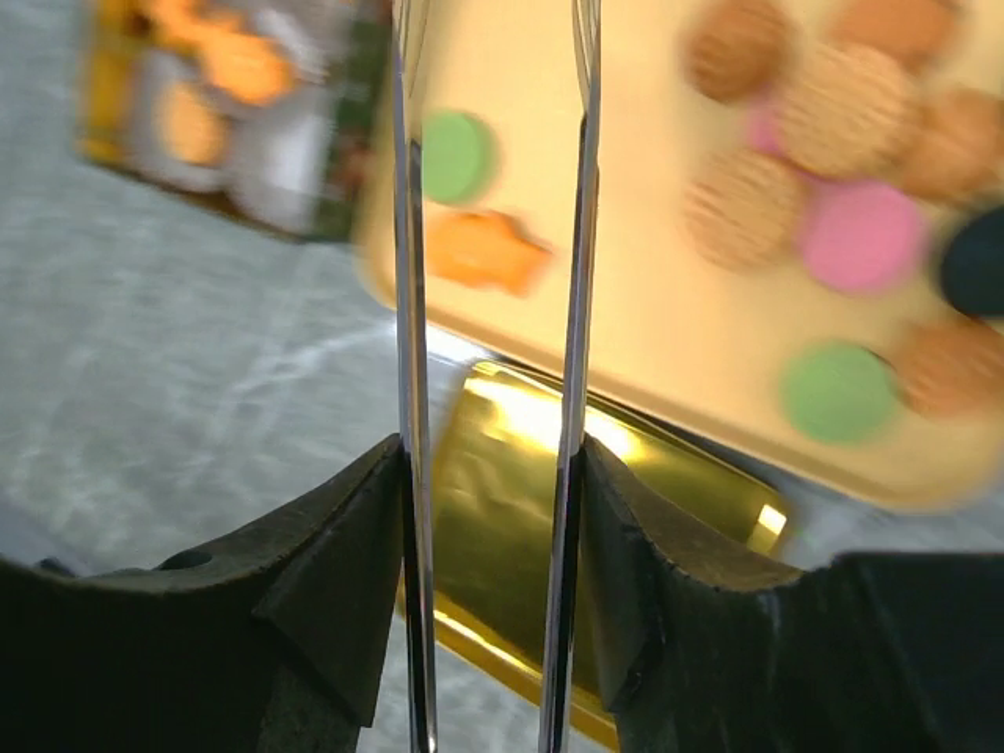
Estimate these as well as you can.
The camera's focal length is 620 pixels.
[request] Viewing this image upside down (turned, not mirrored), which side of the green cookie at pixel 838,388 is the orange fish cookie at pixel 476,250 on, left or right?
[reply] Right
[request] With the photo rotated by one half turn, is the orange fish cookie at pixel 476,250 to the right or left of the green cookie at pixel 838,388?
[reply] Right
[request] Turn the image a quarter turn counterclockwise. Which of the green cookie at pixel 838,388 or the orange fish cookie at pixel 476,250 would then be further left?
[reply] The orange fish cookie
